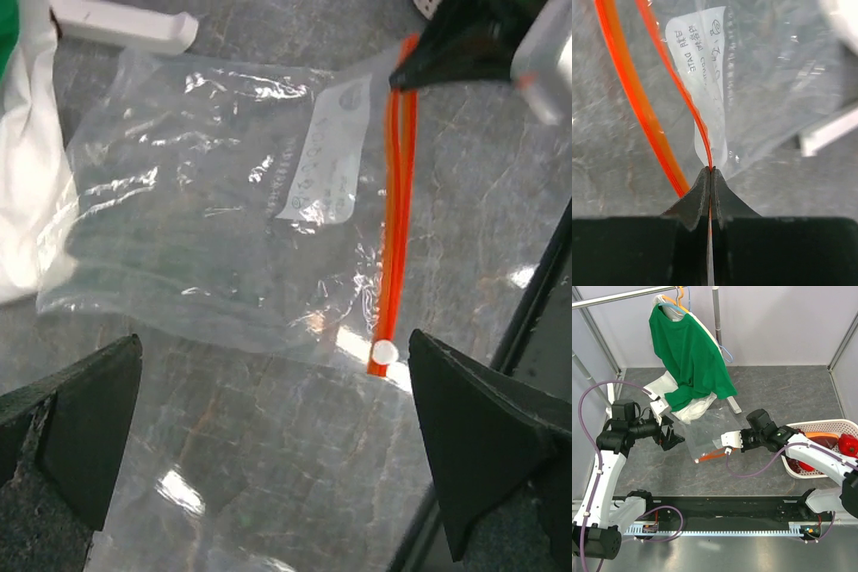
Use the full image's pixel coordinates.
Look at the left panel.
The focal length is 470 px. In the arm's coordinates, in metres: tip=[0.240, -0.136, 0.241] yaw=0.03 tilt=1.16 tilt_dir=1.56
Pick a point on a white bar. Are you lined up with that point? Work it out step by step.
White bar: at (123, 21)
Spot straight below the gripper: (252, 391)
Error right in the picture ≈ -0.122 m
Error up in the picture ≈ 0.326 m
Picture right, in the arm's axes = (cos(yaw), sin(yaw)) = (cos(0.03), sin(0.03)) = (1.000, 0.030)
Picture up, in the arm's axes = (-sin(yaw), cos(yaw)) = (-0.030, 1.000)
Move = error right × picture right + error up × picture up = -0.122 × (1.000, 0.030) + 0.326 × (-0.030, 1.000) = (-0.132, 0.322) m
Goal = tip + move = (0.240, -0.136) + (-0.132, 0.322) = (0.108, 0.186) m
Distance to move = √((-0.132)² + 0.322²) = 0.348 m
Lined up (within 0.02 m)? 0.348 ≥ 0.02, so no
